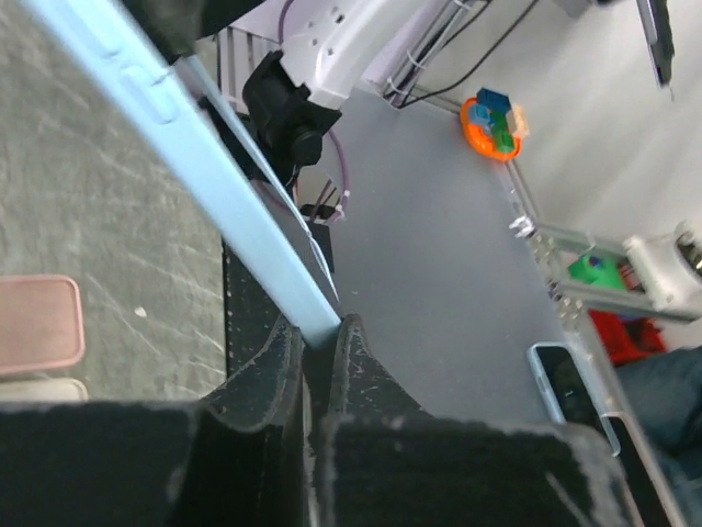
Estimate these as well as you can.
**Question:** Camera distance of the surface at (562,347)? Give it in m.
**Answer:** Approximately 0.650 metres.

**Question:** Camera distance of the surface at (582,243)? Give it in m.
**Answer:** Approximately 0.830 metres.

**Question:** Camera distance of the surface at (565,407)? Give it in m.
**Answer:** Approximately 0.588 metres.

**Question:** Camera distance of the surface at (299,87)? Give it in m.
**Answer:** Approximately 0.418 metres.

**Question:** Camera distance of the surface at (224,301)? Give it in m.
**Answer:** Approximately 0.453 metres.

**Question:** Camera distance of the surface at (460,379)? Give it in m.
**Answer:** Approximately 0.541 metres.

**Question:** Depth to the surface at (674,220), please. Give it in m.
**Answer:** That's 1.886 metres.

